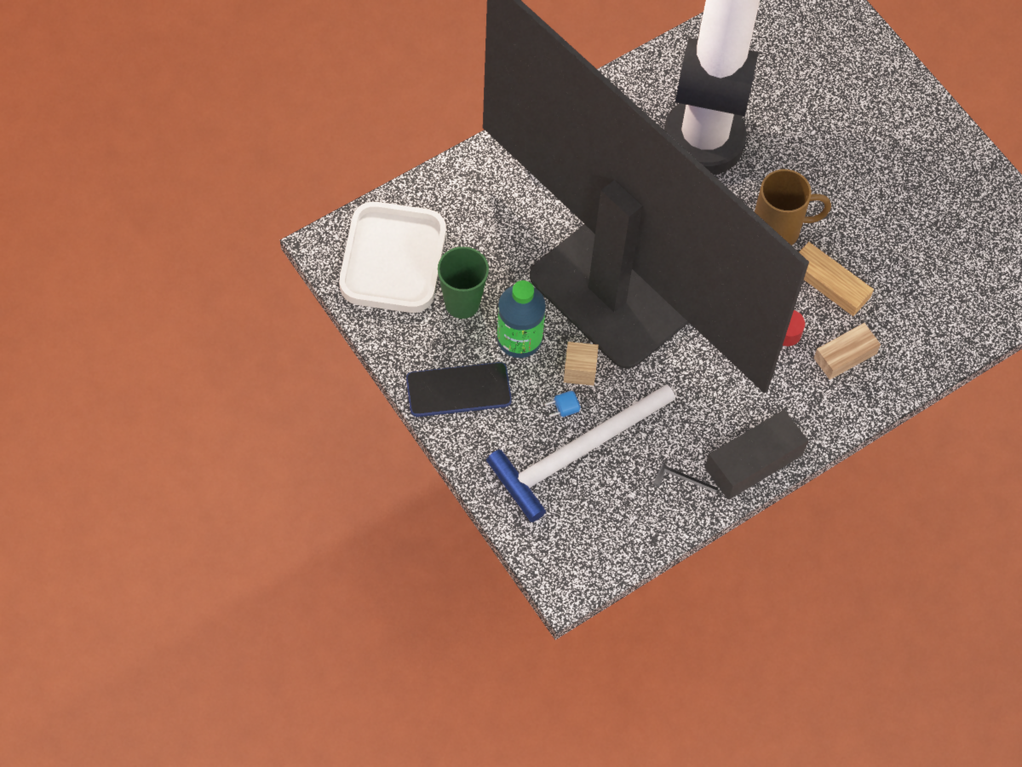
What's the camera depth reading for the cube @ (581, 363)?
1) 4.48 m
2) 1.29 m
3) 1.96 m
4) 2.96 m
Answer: 4
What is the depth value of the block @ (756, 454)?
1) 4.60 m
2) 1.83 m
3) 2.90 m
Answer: 3
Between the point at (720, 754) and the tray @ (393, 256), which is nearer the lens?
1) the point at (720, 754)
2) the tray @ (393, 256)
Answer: 2
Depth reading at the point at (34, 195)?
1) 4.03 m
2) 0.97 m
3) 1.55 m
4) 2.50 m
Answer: 1
